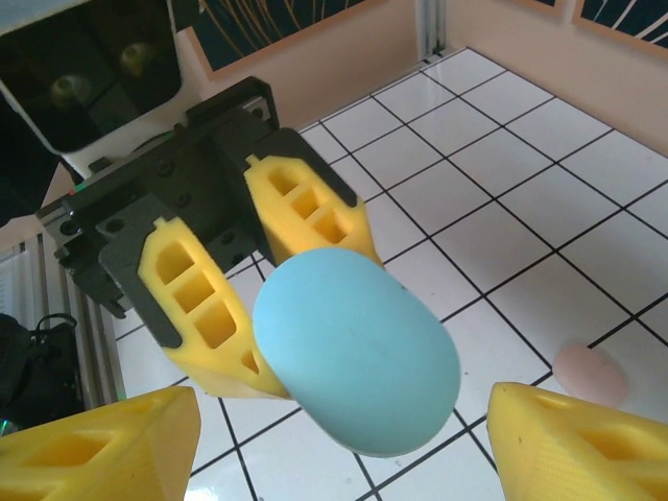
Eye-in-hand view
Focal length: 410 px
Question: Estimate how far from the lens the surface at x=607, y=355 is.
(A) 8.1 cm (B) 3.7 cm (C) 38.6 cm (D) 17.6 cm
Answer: C

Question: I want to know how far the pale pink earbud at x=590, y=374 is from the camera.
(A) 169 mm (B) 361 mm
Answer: B

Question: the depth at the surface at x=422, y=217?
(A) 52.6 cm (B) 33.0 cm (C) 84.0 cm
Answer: A

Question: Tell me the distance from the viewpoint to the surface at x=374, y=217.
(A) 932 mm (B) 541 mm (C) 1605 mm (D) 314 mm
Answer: B

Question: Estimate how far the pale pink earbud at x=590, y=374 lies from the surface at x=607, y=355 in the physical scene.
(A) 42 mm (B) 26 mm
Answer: A

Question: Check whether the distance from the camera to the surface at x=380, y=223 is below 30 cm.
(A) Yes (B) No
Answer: B

